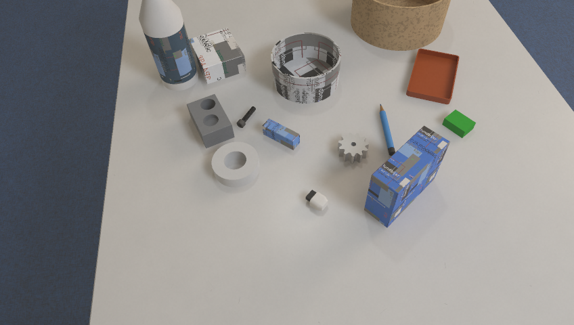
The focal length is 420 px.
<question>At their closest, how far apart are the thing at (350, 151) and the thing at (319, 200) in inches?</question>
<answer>Approximately 2.8 inches</answer>
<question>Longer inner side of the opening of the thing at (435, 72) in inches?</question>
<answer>Approximately 4.2 inches</answer>
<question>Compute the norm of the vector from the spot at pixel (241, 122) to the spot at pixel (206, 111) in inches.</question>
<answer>Approximately 2.2 inches</answer>
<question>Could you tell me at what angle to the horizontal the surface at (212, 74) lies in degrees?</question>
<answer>Approximately 90 degrees</answer>
